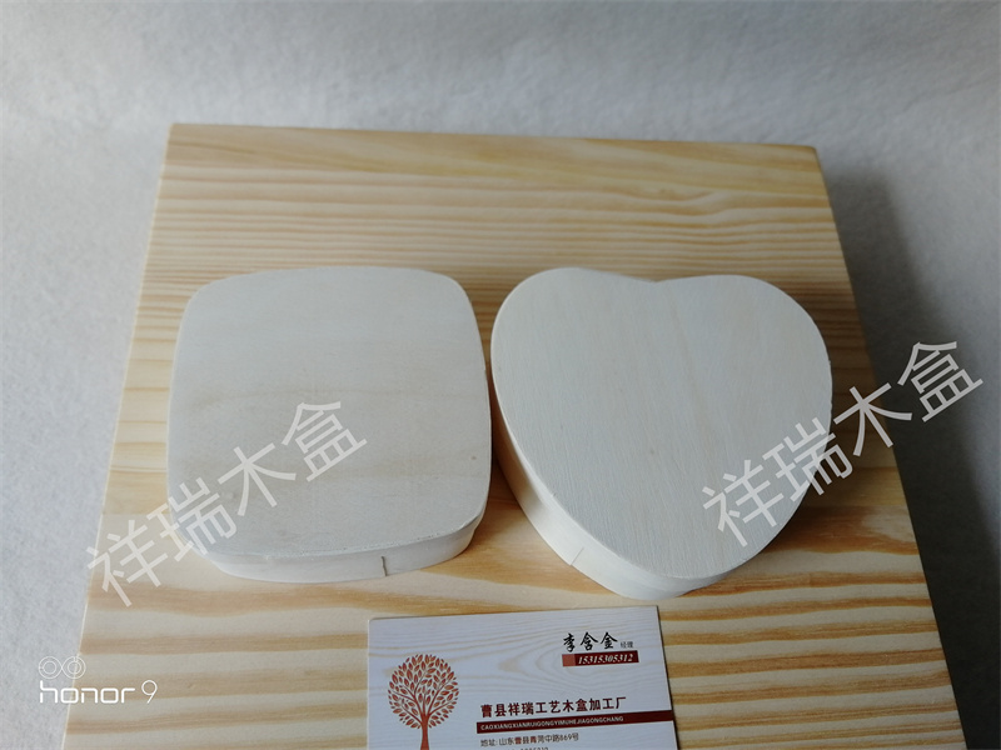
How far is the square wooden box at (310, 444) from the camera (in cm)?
24.1
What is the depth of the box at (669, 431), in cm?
25.1
